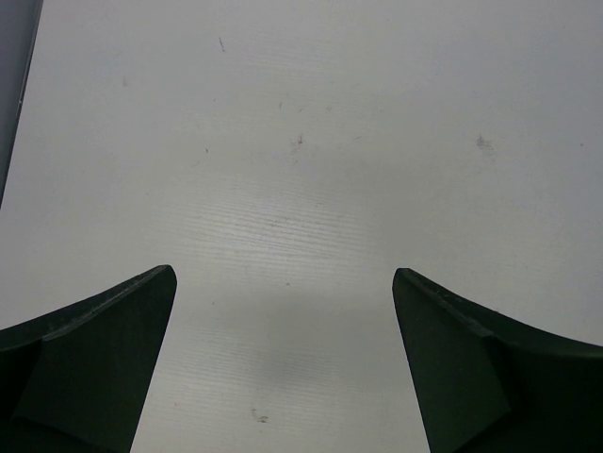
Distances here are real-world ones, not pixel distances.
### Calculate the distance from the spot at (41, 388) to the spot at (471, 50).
Somewhere around 46.1 cm.

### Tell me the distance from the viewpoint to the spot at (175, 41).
Somewhere near 38.6 cm.

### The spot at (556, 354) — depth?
The spot at (556, 354) sits about 6.1 cm away.

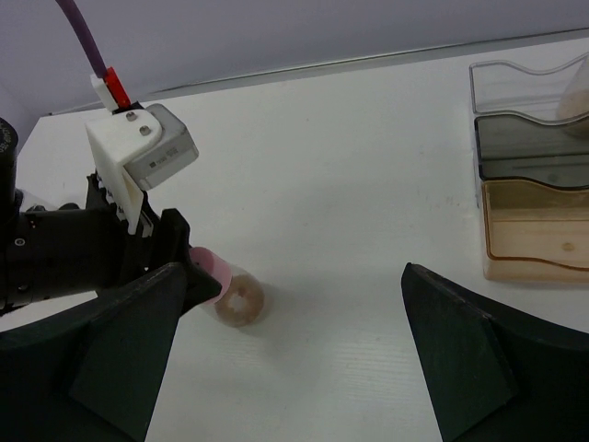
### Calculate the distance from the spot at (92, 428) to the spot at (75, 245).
Somewhere around 16.5 cm.

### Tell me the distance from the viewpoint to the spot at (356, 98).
Somewhere near 52.9 cm.

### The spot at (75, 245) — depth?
The spot at (75, 245) sits about 22.0 cm away.

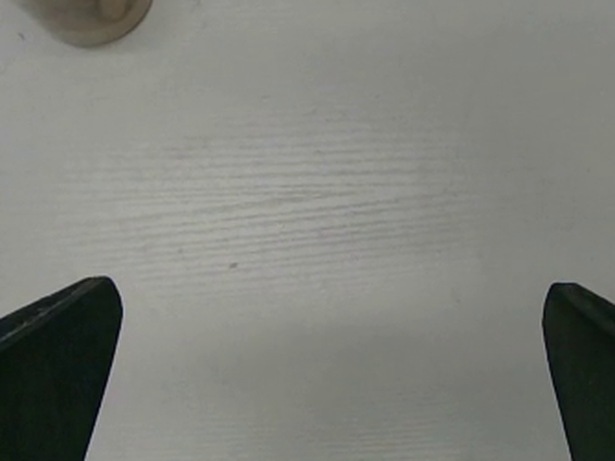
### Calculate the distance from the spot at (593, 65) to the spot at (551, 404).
Somewhere around 17.5 cm.

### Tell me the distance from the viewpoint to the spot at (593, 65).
Somewhere near 36.0 cm.

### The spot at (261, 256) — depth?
The spot at (261, 256) sits about 35.8 cm away.

